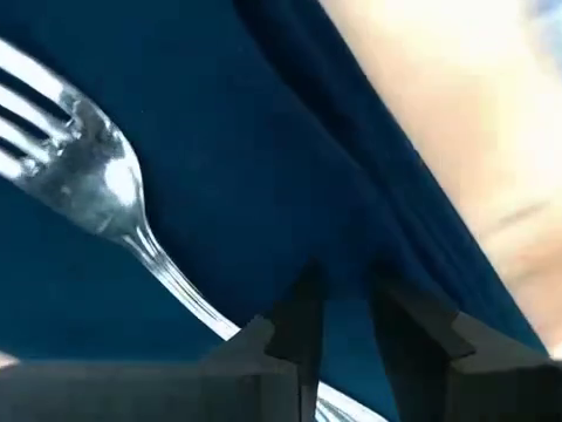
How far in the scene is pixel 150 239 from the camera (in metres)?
0.107

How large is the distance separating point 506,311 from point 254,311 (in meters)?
0.082

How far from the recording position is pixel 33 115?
0.307 ft

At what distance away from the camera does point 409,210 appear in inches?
4.03

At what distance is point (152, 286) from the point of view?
115mm

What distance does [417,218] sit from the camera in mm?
103

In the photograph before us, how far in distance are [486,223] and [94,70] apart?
10.9 centimetres

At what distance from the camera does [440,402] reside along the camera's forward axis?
0.191 feet

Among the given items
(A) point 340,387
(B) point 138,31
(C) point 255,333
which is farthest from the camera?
(A) point 340,387

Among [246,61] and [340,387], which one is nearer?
[246,61]

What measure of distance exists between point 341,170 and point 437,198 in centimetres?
2.8

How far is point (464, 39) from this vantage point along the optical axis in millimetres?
83

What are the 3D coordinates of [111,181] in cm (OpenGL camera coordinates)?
(-4.3, 0.8, -10.0)

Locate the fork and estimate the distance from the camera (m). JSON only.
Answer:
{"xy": [89, 176], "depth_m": 0.100}

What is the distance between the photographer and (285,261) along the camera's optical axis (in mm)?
110

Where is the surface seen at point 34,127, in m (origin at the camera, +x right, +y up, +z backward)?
(-0.058, 0.020, -0.095)

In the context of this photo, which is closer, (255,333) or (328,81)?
(255,333)

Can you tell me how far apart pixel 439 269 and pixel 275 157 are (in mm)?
59
